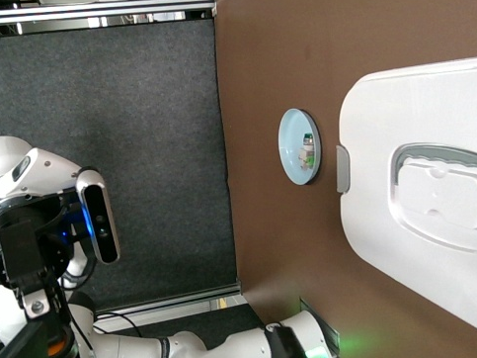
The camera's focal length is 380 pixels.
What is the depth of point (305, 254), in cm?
100.3
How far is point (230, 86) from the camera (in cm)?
139.1
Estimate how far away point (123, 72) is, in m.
1.48
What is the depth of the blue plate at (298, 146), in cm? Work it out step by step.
Physical size ≈ 17.8 cm
Edges: (296, 109), (303, 184)
Apparent size = √((303 − 296)² + (184 − 109)²) = 75 px
Distance = focal length × physical size / apparent size = 380 × 17.8 / 75 = 90.2 cm
